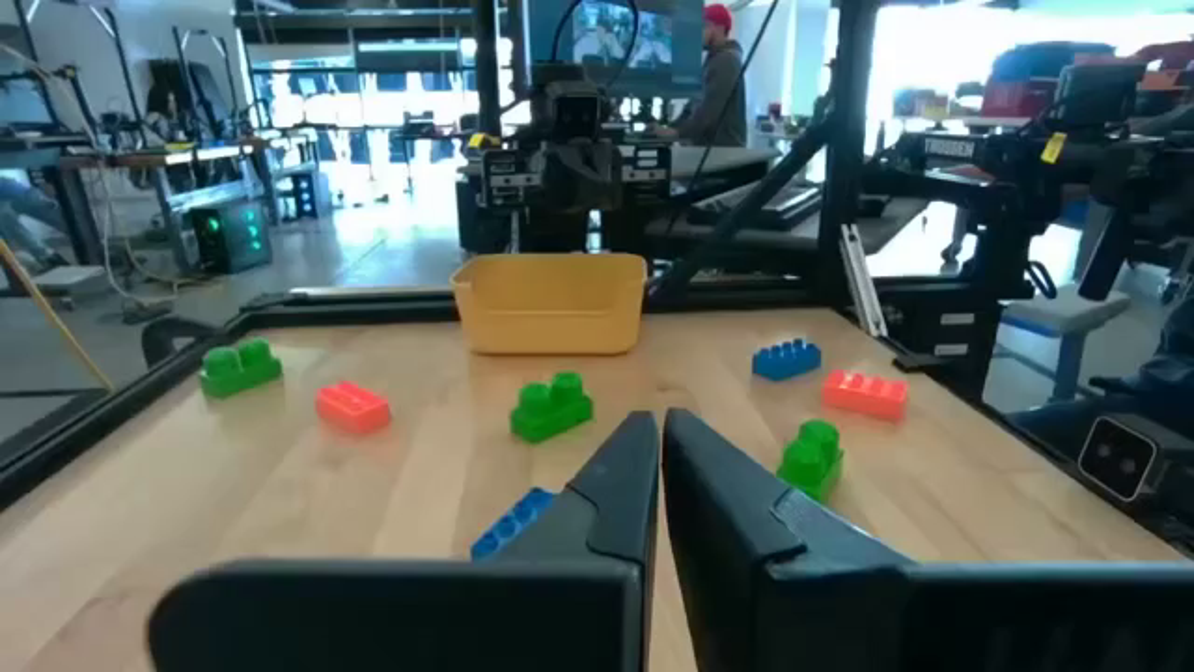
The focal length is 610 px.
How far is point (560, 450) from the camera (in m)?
0.462
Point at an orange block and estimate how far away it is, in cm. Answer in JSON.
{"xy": [860, 392], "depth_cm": 50.8}
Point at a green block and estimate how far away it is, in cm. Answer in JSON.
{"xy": [553, 409], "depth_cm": 48.5}
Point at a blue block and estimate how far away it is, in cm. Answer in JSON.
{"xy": [786, 361], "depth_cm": 57.3}
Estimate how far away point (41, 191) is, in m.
3.811
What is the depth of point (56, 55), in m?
3.527
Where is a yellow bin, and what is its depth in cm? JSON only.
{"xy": [532, 318], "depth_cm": 60.3}
